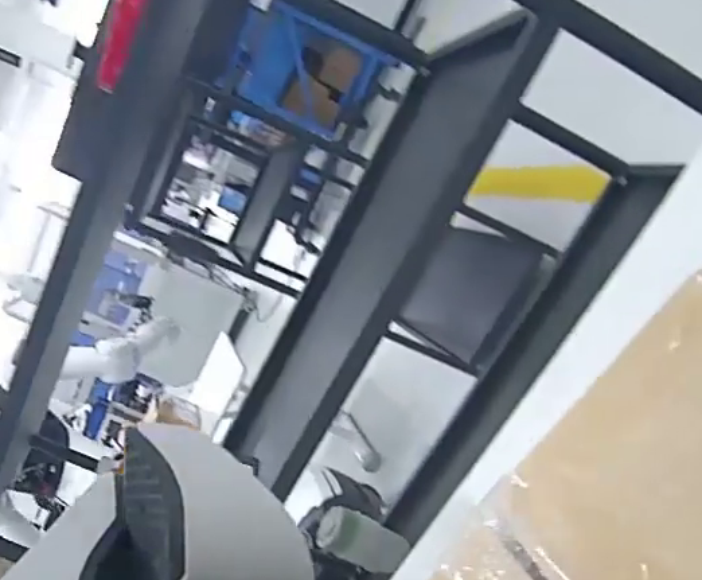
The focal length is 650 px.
Less than 100 mm from the camera: is that where point (648, 498) is?
=> no
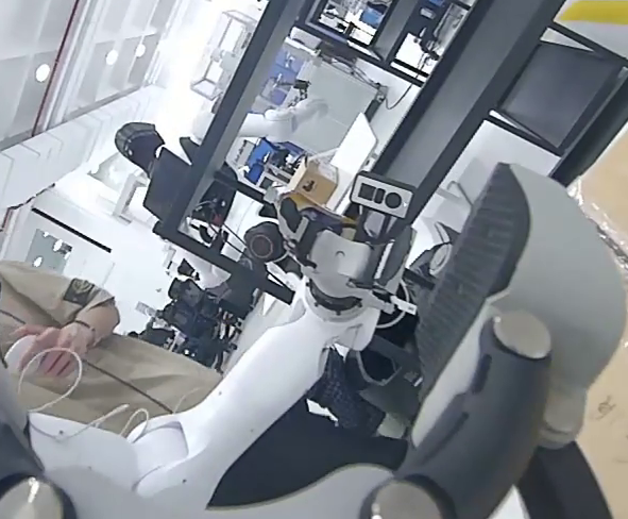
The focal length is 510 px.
Less than 100 mm from the camera: is that where point (505, 489) is?
=> yes
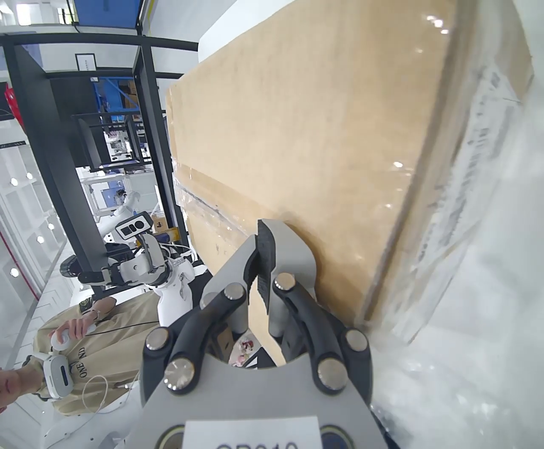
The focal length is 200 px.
Less than 200 mm from the camera: is that where point (362, 159) is?
=> yes
